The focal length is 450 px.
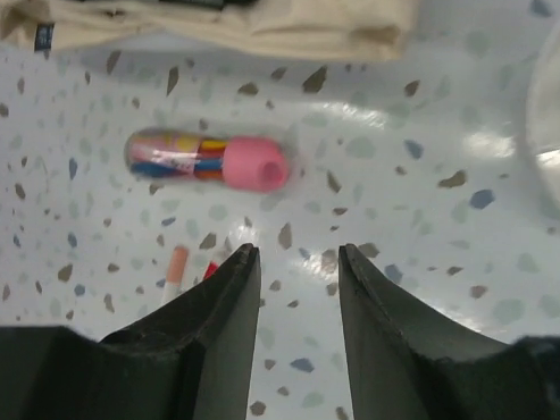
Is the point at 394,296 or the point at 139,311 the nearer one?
the point at 394,296

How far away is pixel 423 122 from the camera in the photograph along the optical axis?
0.307 metres

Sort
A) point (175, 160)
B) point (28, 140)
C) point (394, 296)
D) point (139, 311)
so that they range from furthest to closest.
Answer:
point (28, 140) > point (139, 311) > point (175, 160) > point (394, 296)

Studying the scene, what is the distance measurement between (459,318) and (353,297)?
235 mm

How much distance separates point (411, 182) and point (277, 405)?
21.5 cm

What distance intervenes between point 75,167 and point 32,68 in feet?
0.397

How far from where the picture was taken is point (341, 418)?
35.0cm

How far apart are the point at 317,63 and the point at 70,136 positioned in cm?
27.1

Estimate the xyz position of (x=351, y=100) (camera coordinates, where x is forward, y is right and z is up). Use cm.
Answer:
(32.8, 5.3, 8.1)

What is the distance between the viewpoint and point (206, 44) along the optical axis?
0.831 ft

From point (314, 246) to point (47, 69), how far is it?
1.115ft

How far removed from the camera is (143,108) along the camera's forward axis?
414 mm

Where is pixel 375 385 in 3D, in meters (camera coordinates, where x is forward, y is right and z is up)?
(0.077, 0.017, -0.030)

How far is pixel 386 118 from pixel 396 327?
262 mm

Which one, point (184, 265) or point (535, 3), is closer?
point (535, 3)

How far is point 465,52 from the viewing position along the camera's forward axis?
0.954 feet

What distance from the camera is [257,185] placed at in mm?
328

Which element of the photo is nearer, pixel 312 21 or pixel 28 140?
pixel 312 21

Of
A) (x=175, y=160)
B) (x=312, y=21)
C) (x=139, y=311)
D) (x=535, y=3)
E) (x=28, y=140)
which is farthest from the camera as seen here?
(x=28, y=140)

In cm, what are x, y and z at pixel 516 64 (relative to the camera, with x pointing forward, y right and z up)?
(27.8, 15.3, 9.5)

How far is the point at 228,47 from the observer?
0.773 feet

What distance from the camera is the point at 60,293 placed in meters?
0.479

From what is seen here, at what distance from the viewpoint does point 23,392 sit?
0.108ft
